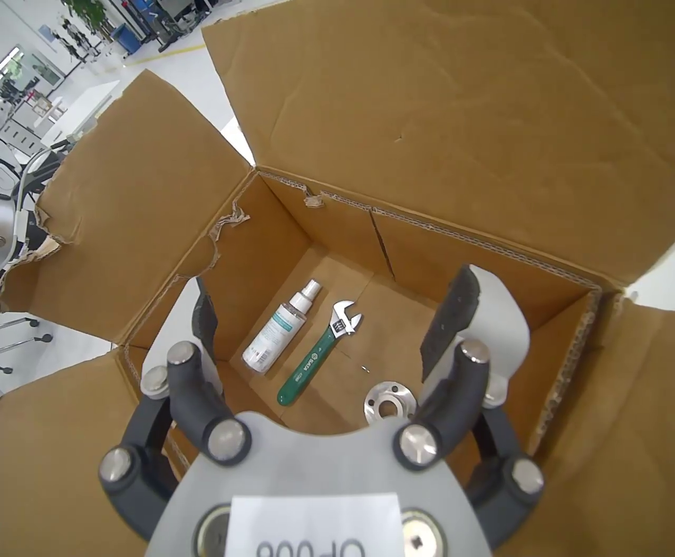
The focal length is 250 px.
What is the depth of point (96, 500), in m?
0.141
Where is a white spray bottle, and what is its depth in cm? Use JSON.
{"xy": [283, 326], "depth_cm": 31.8}
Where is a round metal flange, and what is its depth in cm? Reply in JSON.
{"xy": [387, 403], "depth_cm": 26.0}
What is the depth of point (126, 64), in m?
3.981
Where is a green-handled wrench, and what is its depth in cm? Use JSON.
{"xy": [317, 358], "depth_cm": 31.5}
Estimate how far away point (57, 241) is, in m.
0.191
